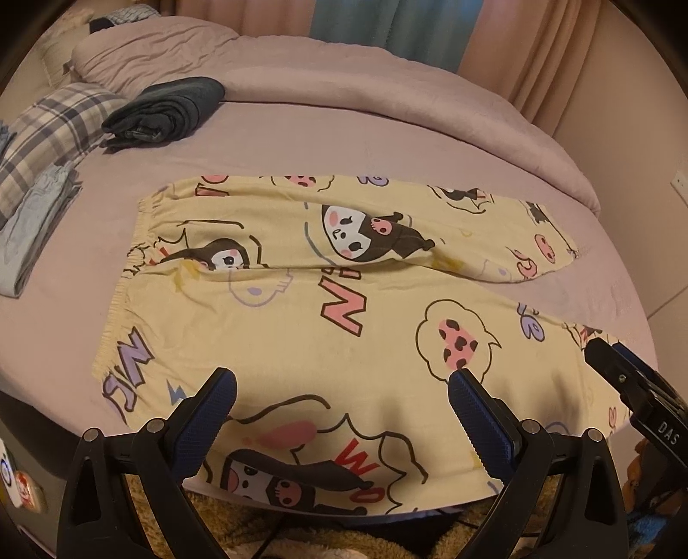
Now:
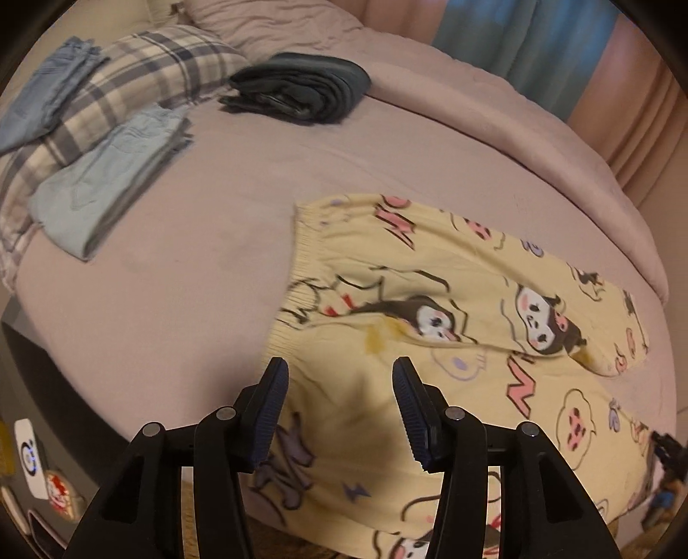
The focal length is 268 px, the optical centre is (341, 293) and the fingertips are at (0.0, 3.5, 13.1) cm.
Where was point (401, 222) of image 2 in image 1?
[217, 193]
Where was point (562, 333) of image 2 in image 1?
[384, 236]
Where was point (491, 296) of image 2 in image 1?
[293, 223]
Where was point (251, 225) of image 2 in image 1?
[114, 238]
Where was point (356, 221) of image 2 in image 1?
[179, 200]
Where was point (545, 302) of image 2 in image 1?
[364, 214]
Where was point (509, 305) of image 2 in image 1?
[314, 226]
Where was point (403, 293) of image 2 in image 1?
[205, 239]
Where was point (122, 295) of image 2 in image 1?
[40, 310]
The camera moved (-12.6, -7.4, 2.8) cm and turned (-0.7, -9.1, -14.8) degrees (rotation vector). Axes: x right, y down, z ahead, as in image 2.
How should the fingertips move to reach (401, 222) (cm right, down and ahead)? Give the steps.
Same point in image 1: (217, 193)
Lens distortion: too large to triangulate
Depth ~ 24.9 cm
Right of the camera ~ 5.9 cm
Down from the camera ~ -6.9 cm
From the fingertips = (right, down, depth) - fingertips = (5.9, -6.9, 24.9) - (0.0, 3.5, 13.1) = (5.9, -10.4, 11.8) cm
Is that point where the fingertips would close? no
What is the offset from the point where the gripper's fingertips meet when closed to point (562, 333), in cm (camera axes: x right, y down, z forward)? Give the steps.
Same point in image 1: (384, 236)
Lens distortion: too large to triangulate
Depth ~ 18.8 cm
Right of the camera ~ 21.2 cm
Down from the camera ~ 3.8 cm
From the fingertips = (right, down, depth) - fingertips = (21.2, 3.8, 18.8) - (0.0, 3.5, 13.1) = (21.2, 0.3, 5.7) cm
Is that point where the fingertips would close? no
